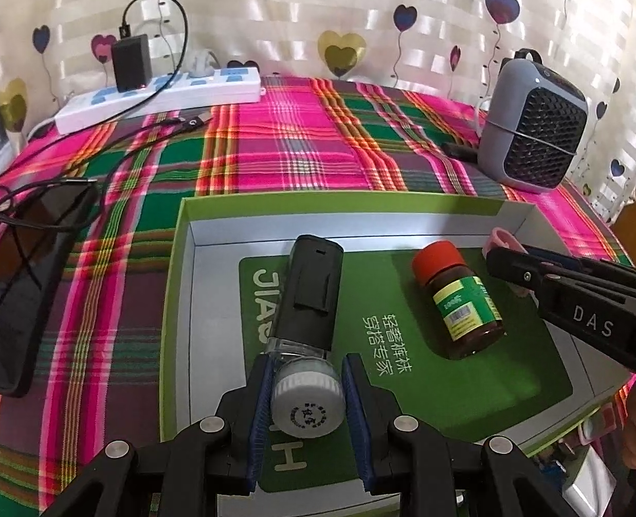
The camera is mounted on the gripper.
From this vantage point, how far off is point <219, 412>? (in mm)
80 millimetres
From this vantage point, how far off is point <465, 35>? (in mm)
371 millimetres
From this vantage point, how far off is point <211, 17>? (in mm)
307 millimetres
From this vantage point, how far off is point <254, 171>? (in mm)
224 millimetres
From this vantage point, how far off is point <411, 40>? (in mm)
376 millimetres
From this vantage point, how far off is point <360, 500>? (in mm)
96 millimetres
